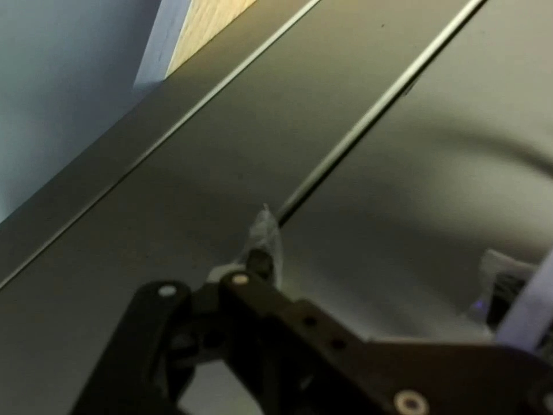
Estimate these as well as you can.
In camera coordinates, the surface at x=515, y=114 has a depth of 17.9 centimeters.
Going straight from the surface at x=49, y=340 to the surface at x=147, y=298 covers 9.9 centimeters.
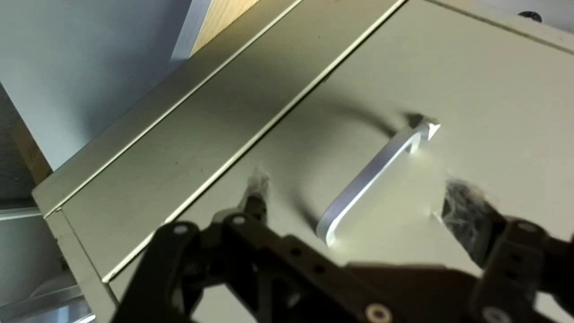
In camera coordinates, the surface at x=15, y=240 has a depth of 121.8 centimeters.
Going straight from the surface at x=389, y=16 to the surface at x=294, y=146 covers 15.8 centimeters.
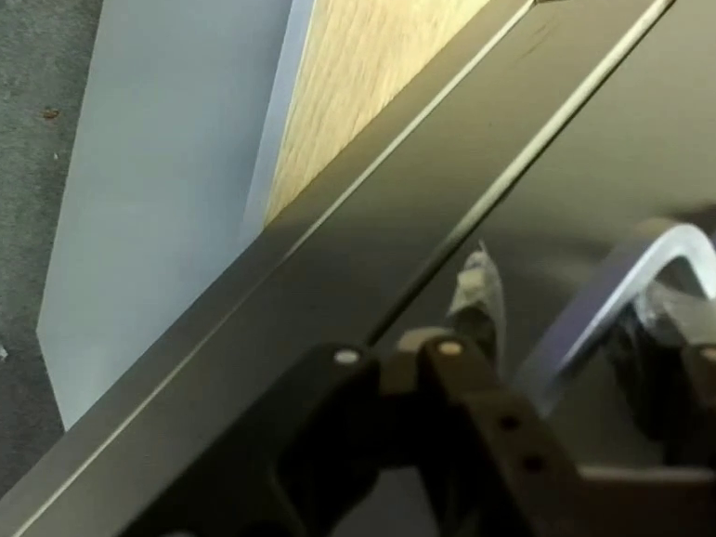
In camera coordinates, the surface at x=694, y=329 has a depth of 16.6 centimeters.
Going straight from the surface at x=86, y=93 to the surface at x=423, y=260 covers 100.1 centimeters.
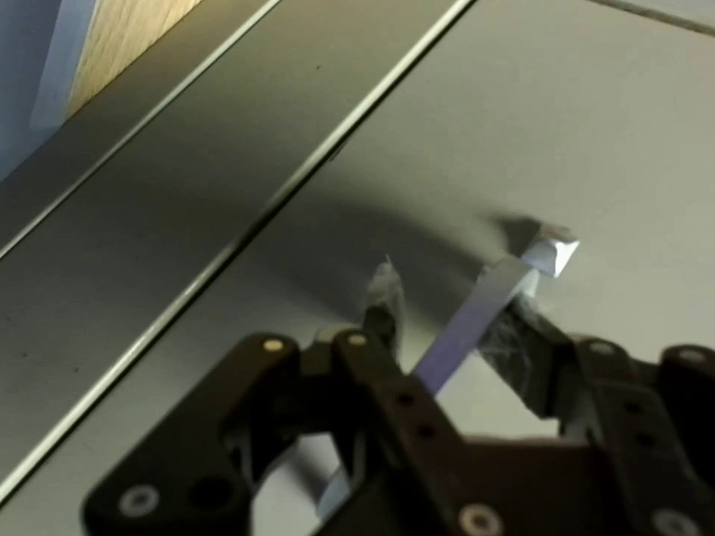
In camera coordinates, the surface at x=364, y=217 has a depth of 21.0 centimeters.
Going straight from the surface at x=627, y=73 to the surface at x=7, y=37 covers 26.9 centimeters.
